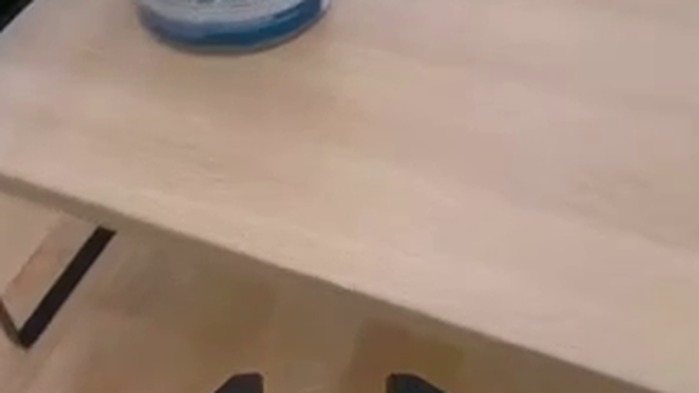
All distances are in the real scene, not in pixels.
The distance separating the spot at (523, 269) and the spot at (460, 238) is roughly 2.1 centimetres.
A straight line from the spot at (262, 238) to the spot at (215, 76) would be 8.1 centimetres long.
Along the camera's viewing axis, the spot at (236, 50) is 29.4 centimetres out.
